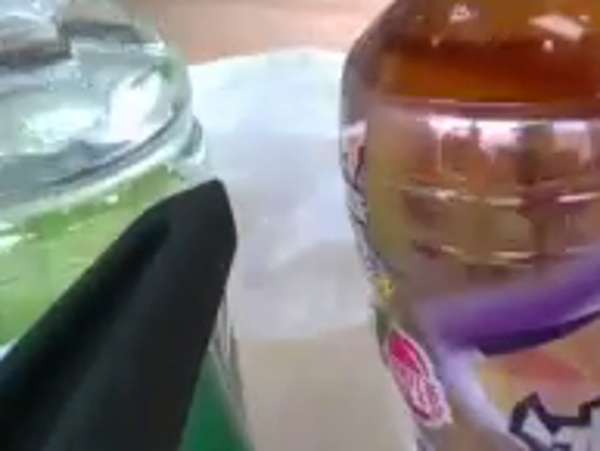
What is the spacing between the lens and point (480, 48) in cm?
14.4

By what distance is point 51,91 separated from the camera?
189 millimetres

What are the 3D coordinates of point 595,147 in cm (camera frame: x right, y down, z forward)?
(4.1, -1.1, 13.9)

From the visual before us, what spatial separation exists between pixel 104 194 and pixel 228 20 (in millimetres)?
382

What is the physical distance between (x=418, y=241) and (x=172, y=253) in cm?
5.3

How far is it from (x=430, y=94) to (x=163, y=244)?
0.051 meters

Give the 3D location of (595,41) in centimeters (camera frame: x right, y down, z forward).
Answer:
(4.1, -2.6, 14.0)

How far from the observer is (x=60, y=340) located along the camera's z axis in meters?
0.099

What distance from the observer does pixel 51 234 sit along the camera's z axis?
0.634ft

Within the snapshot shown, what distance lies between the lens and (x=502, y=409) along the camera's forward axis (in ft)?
0.522

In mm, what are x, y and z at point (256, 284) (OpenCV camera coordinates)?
(-11, 17, 311)

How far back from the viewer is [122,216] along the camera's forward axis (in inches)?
7.81

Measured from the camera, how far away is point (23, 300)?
0.649ft

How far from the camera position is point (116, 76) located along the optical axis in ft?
0.644

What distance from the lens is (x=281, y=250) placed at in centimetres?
30.4
